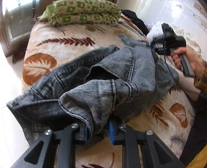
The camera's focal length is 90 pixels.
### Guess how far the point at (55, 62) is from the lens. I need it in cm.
Approximately 20.3 cm.

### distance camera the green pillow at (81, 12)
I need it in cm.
Approximately 32.9 cm.

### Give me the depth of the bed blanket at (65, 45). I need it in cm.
Approximately 25.0 cm.

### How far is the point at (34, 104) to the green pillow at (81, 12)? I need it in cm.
Approximately 46.4 cm.

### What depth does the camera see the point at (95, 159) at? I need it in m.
Approximately 0.110 m.

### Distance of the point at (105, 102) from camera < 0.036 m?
Nope.

